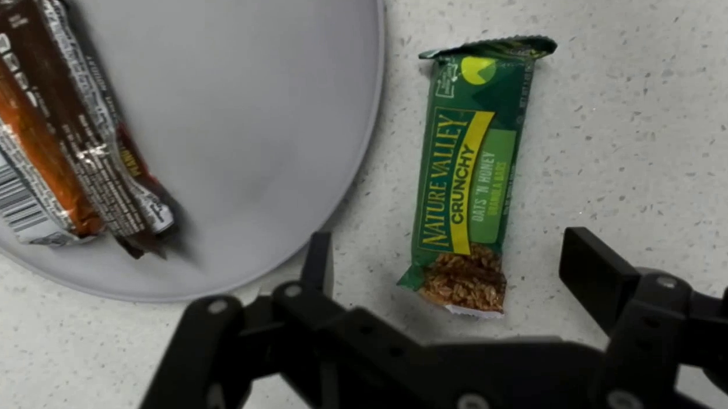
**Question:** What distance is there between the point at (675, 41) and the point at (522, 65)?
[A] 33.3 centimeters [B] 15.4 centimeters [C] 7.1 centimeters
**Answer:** C

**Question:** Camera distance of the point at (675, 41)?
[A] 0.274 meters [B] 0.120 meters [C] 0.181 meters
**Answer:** C

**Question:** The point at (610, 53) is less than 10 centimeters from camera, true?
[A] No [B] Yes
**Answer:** A

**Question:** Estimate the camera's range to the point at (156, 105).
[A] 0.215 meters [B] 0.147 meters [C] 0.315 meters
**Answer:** A

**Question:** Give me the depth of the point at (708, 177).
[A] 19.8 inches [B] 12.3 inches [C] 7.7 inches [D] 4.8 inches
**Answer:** C

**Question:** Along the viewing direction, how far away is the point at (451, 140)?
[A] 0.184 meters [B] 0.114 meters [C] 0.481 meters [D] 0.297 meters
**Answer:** A

